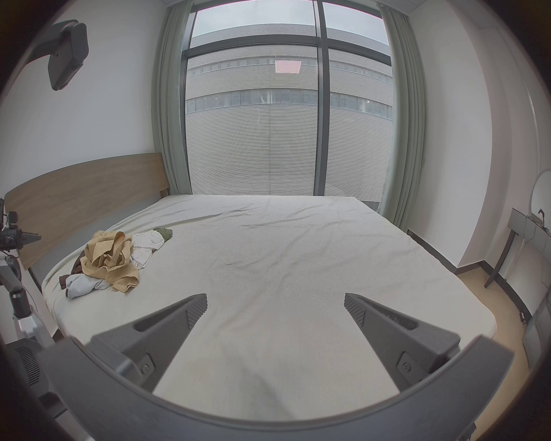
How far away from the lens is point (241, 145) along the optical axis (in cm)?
136.3

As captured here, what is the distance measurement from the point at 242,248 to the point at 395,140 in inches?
62.93

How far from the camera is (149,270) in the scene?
0.436 metres

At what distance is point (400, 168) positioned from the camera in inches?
44.31

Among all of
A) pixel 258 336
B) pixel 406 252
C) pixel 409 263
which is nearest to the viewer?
pixel 258 336

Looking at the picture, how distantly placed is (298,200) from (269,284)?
0.914 m

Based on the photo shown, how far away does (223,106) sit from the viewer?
1.203m

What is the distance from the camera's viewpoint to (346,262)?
50.4 cm

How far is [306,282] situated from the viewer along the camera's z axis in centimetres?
42.6

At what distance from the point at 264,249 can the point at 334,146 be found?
3.957 ft

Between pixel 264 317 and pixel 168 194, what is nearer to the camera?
pixel 264 317

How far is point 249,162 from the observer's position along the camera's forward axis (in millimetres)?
1426

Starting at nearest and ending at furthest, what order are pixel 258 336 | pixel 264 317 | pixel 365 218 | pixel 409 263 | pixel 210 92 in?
pixel 258 336, pixel 264 317, pixel 409 263, pixel 365 218, pixel 210 92

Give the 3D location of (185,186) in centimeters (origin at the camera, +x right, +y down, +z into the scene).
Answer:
(-93.6, -36.7, 139.5)

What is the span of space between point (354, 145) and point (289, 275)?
138.3cm

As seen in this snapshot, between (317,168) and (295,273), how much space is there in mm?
1198

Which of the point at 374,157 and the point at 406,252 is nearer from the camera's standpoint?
the point at 406,252

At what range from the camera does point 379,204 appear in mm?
1373

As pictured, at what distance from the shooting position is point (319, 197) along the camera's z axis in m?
1.303

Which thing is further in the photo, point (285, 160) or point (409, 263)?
point (285, 160)

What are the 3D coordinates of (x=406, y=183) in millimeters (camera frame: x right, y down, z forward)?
(1314, -374, 1152)

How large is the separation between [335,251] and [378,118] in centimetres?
146.9

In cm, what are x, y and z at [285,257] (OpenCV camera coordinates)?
(3.8, 13.3, 54.2)
